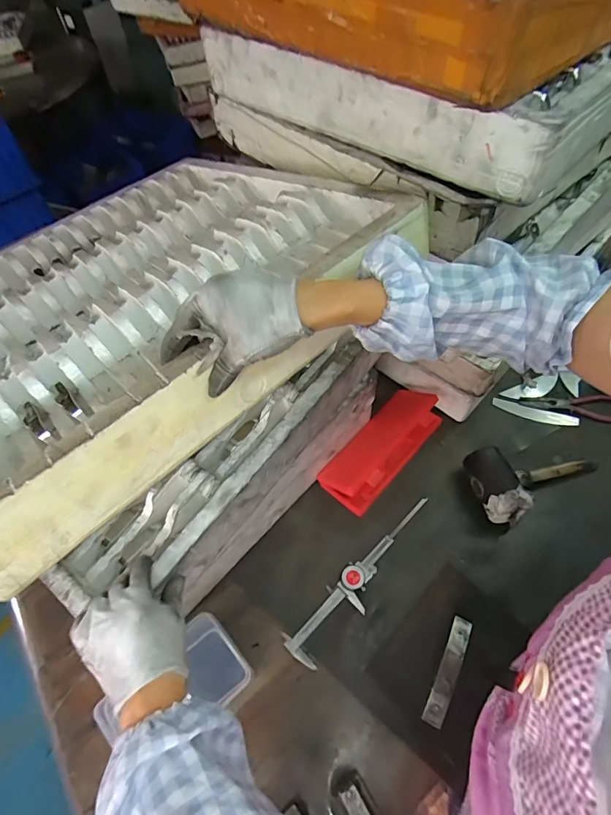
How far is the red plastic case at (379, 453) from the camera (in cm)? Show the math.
Edges: (430, 394), (338, 502)
Physical size ≈ 26.1 cm
Apparent size = sqrt((430 - 338)^2 + (502 - 394)^2) = 142 px
Focal length ≈ 430 px
Distance = focal length * physical size / apparent size = 430 * 26.1 / 142 = 79.0 cm
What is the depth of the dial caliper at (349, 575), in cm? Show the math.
Edges: (427, 500), (294, 659)
Physical size ≈ 32.9 cm
Apparent size = sqrt((427 - 294)^2 + (659 - 500)^2) = 207 px
Distance = focal length * physical size / apparent size = 430 * 32.9 / 207 = 68.3 cm
